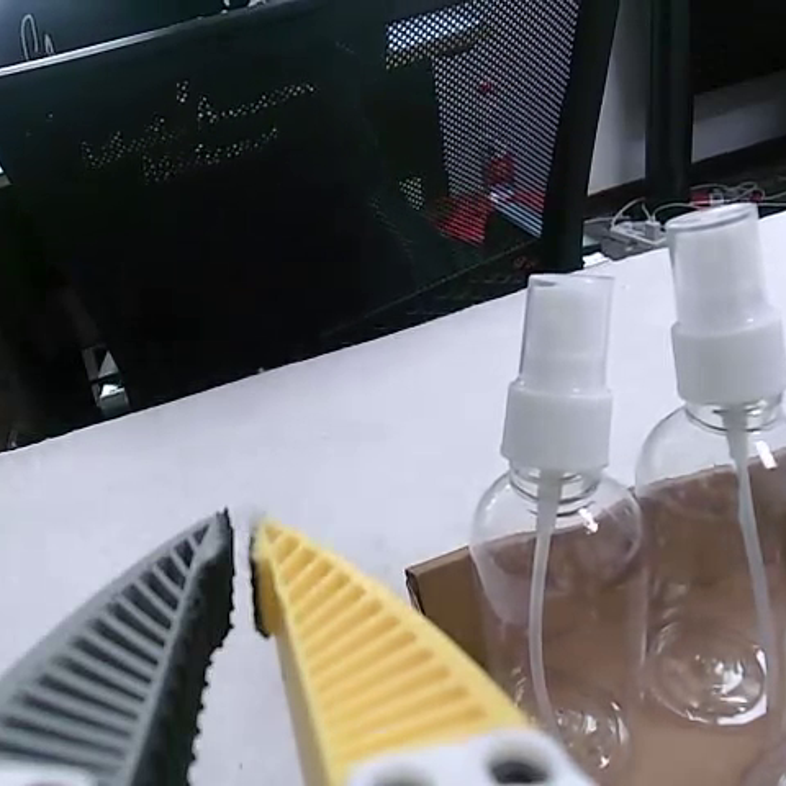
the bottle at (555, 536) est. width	4.0 cm.
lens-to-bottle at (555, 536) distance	17.8 cm.
